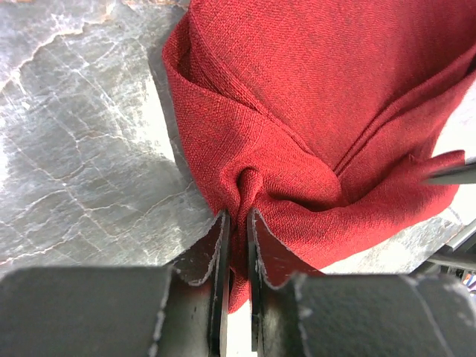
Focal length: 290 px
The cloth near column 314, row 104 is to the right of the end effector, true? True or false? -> true
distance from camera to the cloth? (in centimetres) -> 16.9 cm
